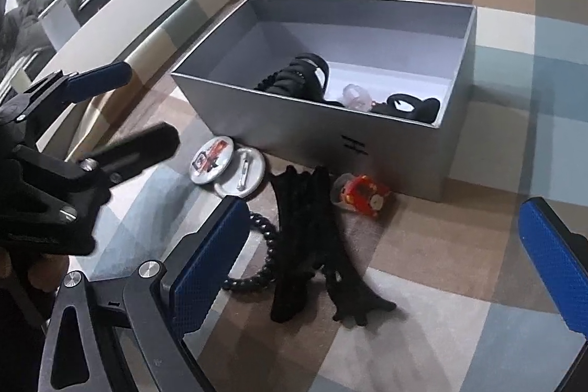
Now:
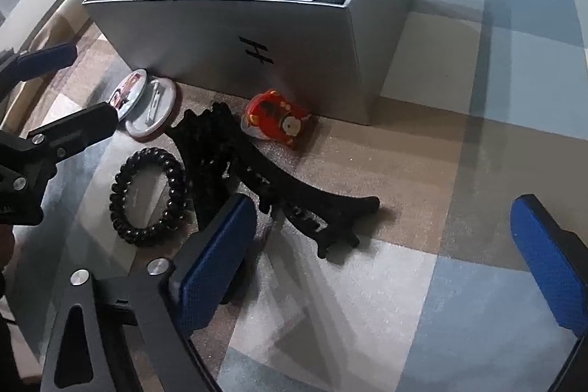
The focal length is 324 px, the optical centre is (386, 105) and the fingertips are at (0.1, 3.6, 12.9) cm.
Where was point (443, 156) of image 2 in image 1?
[497, 227]
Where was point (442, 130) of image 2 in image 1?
[497, 205]
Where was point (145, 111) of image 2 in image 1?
[234, 176]
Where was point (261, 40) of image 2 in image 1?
[360, 139]
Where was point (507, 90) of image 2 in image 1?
[549, 171]
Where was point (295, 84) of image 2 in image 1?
[381, 169]
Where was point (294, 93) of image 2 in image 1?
[378, 174]
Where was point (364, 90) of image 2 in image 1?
[438, 176]
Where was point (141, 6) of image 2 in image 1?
[238, 92]
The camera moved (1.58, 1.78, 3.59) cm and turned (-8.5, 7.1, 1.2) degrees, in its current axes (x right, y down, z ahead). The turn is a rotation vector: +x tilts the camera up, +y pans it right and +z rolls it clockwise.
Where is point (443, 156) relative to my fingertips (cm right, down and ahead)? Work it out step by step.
Same point in image 1: (497, 227)
Lens distortion: too large to triangulate
Estimated depth ≈ 13.0 cm
Right of the camera = (x - centre x) * depth / focal length = (443 - 386) * 13.0 / 324 = 2.3 cm
Down from the camera = (y - centre y) * depth / focal length = (156 - 105) * 13.0 / 324 = 2.0 cm
Offset = (right, down, depth) - fingertips = (2.3, 2.0, 13.0) - (0.1, 3.6, 12.9) = (2.2, -1.6, 0.1) cm
If I closed now, would that point be between the fingertips? maybe
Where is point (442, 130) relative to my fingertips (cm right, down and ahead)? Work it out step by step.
Same point in image 1: (497, 205)
Lens distortion: too large to triangulate
Estimated depth ≈ 13.7 cm
Right of the camera = (x - centre x) * depth / focal length = (442 - 386) * 13.7 / 324 = 2.4 cm
Down from the camera = (y - centre y) * depth / focal length = (130 - 105) * 13.7 / 324 = 1.1 cm
Offset = (right, down, depth) - fingertips = (2.4, 1.1, 13.7) - (0.1, 3.6, 12.9) = (2.3, -2.5, 0.8) cm
If I closed now, would that point be between the fingertips? no
